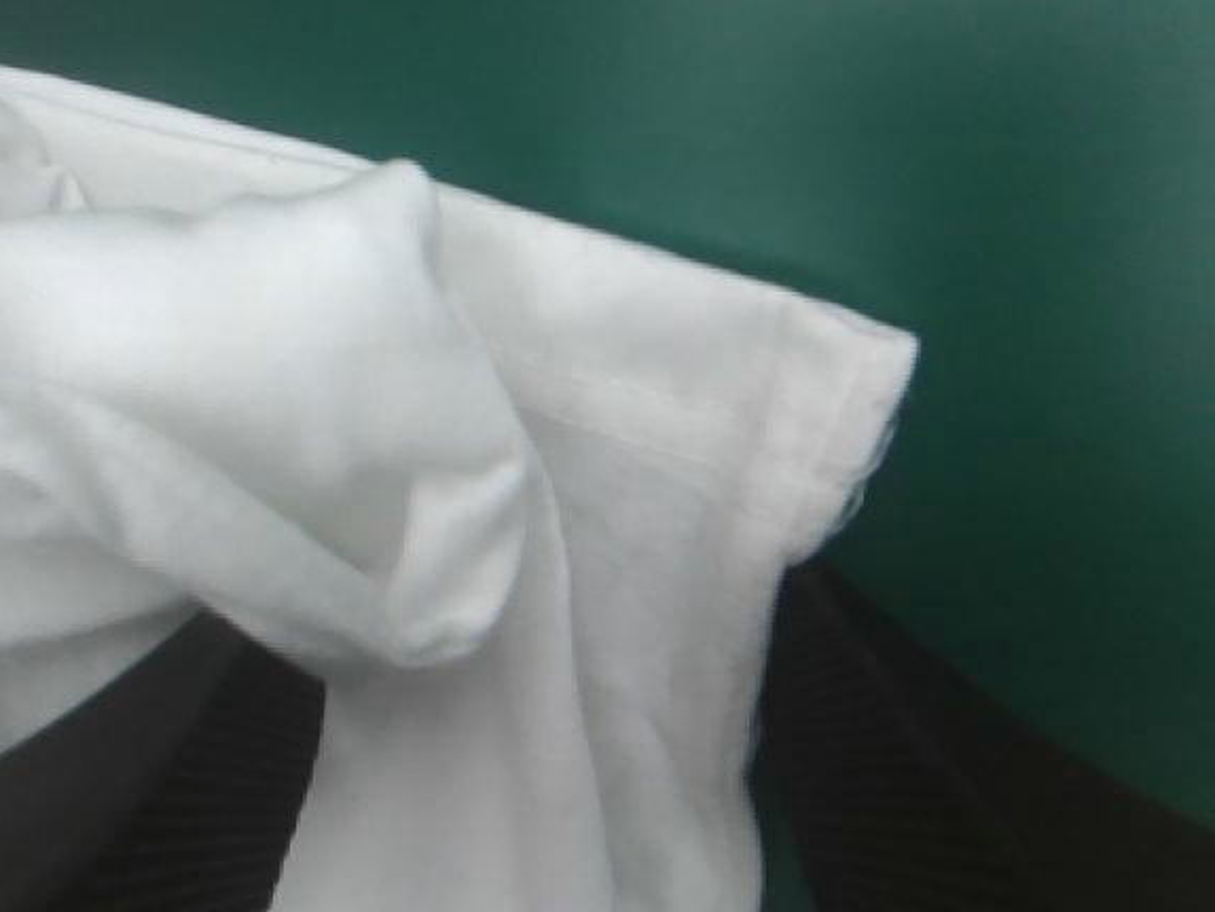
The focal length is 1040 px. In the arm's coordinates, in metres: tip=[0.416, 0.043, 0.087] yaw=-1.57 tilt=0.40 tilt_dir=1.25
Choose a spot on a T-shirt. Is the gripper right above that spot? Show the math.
T-shirt: at (369, 426)
Going straight down, the gripper lands at: (547, 629)
Error right in the picture ~ -0.019 m
Error up in the picture ~ 0.025 m
Picture right, in the arm's axes = (cos(yaw), sin(yaw)) = (cos(-1.57), sin(-1.57)) = (0.001, -1.000)
Picture up, in the arm's axes = (-sin(yaw), cos(yaw)) = (1.000, 0.001)
Move = error right * picture right + error up * picture up = -0.019 * (0.001, -1.000) + 0.025 * (1.000, 0.001) = (0.025, 0.019) m
Target = tip + move = (0.416, 0.043) + (0.025, 0.019) = (0.441, 0.062) m
Length of the move = sqrt(0.025**2 + 0.019**2) = 0.031 m
Lined up (within 0.02 m)? 0.031 >= 0.02, so no
